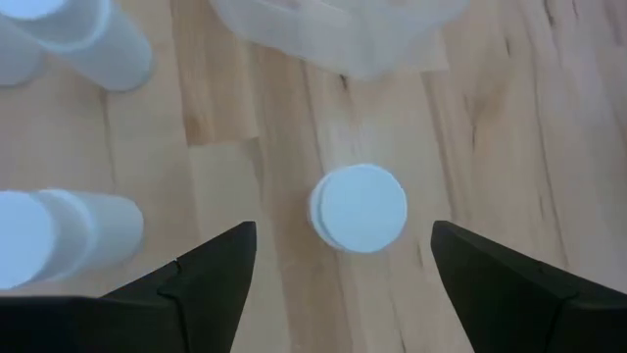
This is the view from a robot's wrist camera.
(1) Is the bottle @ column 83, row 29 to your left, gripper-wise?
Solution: Yes
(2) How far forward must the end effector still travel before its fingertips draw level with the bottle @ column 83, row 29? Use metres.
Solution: About 0.056 metres.
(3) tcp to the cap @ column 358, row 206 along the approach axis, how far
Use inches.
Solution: That'd be 0.8 inches.
